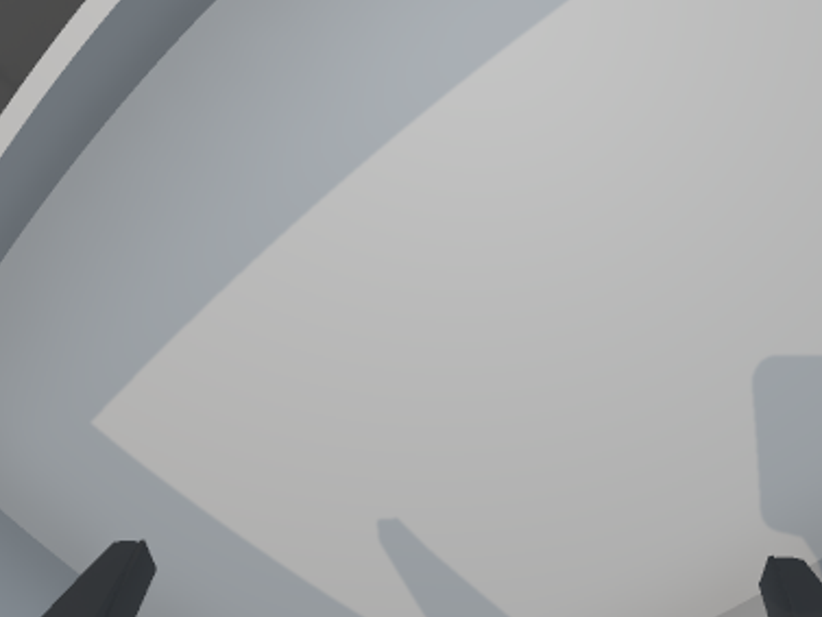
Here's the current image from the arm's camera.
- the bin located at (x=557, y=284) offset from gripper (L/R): right 0.020 m
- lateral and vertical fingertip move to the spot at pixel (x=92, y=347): left 0.097 m / up 0.007 m
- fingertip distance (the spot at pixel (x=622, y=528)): 0.092 m
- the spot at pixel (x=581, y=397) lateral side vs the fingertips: right
